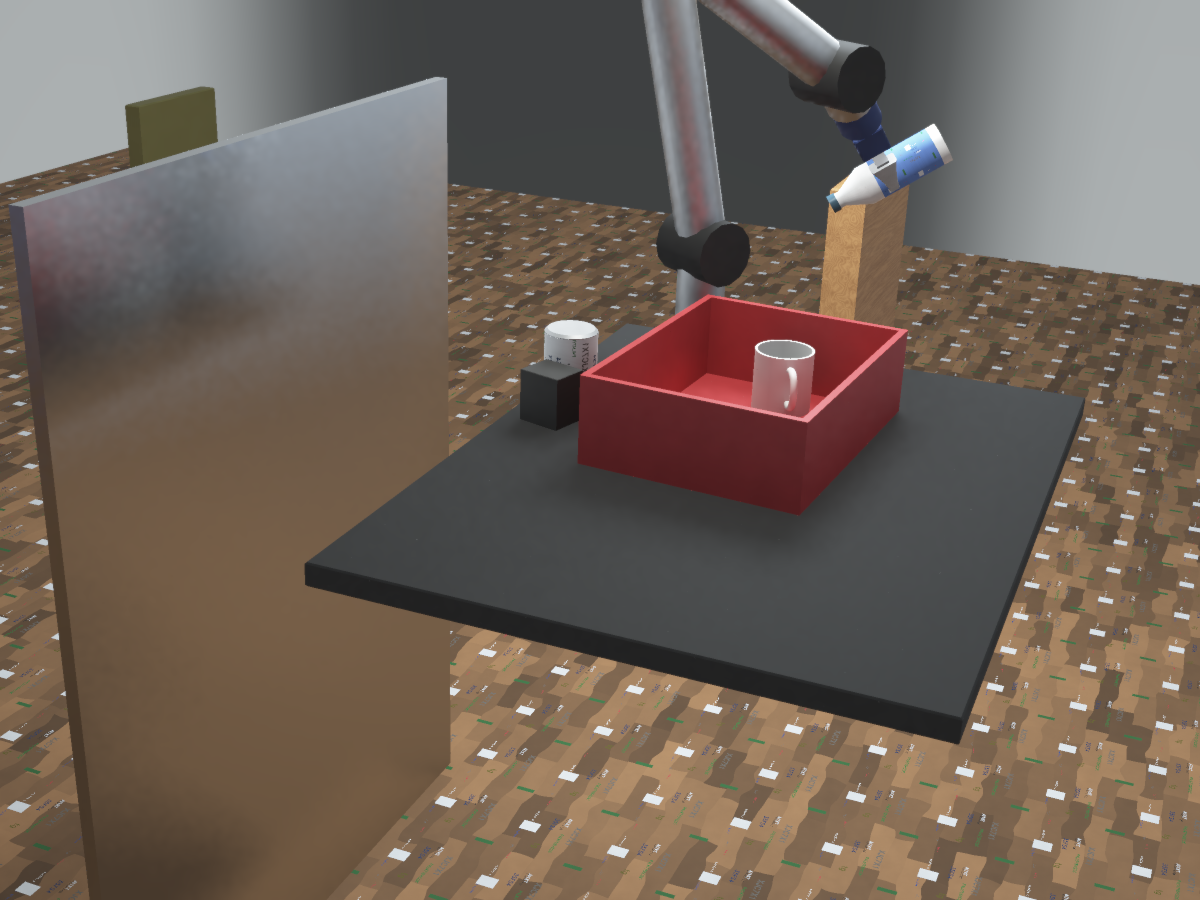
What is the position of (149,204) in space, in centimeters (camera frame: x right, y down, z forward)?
(-54.1, -29.5, 187.2)

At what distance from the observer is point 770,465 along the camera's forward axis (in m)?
1.86

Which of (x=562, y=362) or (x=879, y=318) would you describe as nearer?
(x=562, y=362)

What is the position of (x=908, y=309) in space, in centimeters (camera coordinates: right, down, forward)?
(114.6, -52.2, 579.5)

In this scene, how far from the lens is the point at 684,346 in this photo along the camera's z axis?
220.4cm

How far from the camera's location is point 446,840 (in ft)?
9.15

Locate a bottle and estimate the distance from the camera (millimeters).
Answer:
(909, 169), 2481 millimeters

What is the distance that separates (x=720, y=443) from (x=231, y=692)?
33.11 inches

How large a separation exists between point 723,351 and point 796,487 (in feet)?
1.54

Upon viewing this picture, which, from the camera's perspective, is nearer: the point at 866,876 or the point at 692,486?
the point at 692,486

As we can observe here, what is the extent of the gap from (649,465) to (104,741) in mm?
776

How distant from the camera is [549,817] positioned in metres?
2.86

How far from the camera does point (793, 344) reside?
218.4 cm

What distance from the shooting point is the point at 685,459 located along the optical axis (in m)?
1.91

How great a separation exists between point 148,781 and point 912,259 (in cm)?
489.5

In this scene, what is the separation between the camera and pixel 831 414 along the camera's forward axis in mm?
1898

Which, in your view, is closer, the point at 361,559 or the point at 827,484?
the point at 361,559

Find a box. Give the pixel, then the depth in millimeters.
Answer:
(550, 394), 2071 millimeters

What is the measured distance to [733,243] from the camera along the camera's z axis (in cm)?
230.0
